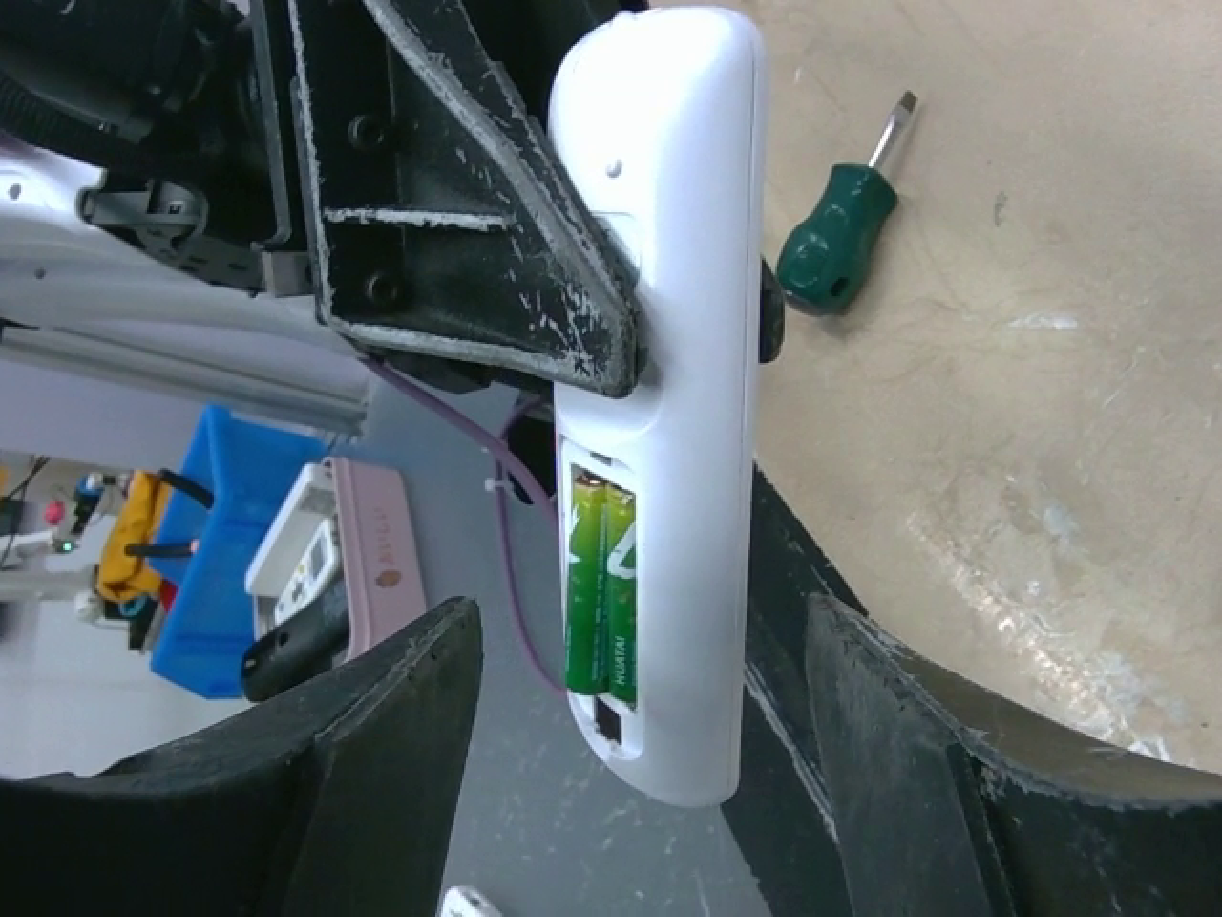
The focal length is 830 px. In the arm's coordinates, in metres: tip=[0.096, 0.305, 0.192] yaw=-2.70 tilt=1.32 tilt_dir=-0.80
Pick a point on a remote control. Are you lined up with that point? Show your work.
Remote control: at (684, 289)
Going straight down, the gripper lands at: (638, 616)
Error right in the image ≈ 0.035 m
Error up in the image ≈ 0.042 m
Image right, in the arm's axes = (cos(yaw), sin(yaw)) = (cos(-2.70), sin(-2.70)) = (-0.904, -0.427)
Image up, in the arm's axes = (-sin(yaw), cos(yaw)) = (0.427, -0.904)
Move = error right · image right + error up · image up = 0.035 · (-0.904, -0.427) + 0.042 · (0.427, -0.904) = (-0.014, -0.053) m
Target = tip + move = (0.096, 0.305) + (-0.014, -0.053) = (0.082, 0.252) m
Length of the move = √((-0.014)² + (-0.053)²) = 0.055 m
Lined up (within 0.02 m)? 0.055 ≥ 0.02, so no
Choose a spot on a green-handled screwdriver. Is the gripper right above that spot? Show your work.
Green-handled screwdriver: at (833, 239)
Going straight down, the gripper lands at: (638, 616)
Error right in the image ≈ -0.052 m (measured parallel to the ground, though from here the point appears right of the landing spot)
Error up in the image ≈ 0.172 m
Image right, in the arm's axes = (cos(yaw), sin(yaw)) = (cos(-2.70), sin(-2.70)) = (-0.904, -0.427)
Image up, in the arm's axes = (-sin(yaw), cos(yaw)) = (0.427, -0.904)
Move = error right · image right + error up · image up = -0.052 · (-0.904, -0.427) + 0.172 · (0.427, -0.904) = (0.120, -0.133) m
Target = tip + move = (0.096, 0.305) + (0.120, -0.133) = (0.216, 0.172) m
Length of the move = √(0.120² + (-0.133)²) = 0.179 m
Lined up (within 0.02 m)? 0.179 ≥ 0.02, so no
